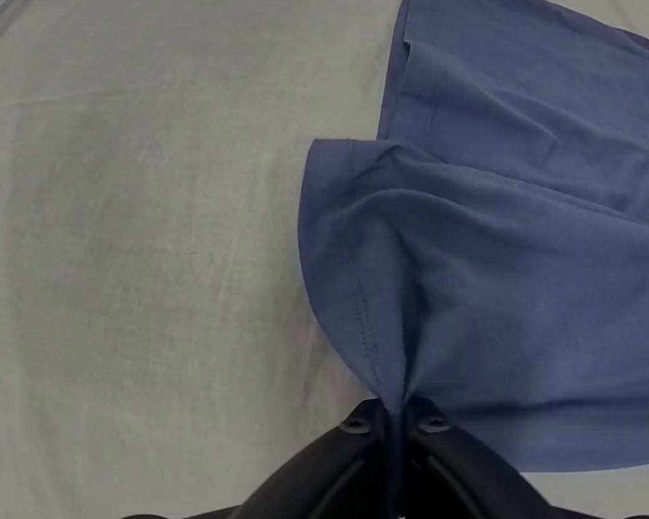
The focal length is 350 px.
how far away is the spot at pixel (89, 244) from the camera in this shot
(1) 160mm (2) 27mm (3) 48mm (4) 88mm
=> 1
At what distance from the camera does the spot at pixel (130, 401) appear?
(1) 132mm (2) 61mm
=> 1
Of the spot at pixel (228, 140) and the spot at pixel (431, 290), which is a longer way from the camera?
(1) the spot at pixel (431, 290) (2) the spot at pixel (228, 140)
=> 2
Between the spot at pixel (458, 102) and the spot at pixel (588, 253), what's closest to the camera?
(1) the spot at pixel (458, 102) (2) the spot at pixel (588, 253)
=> 2
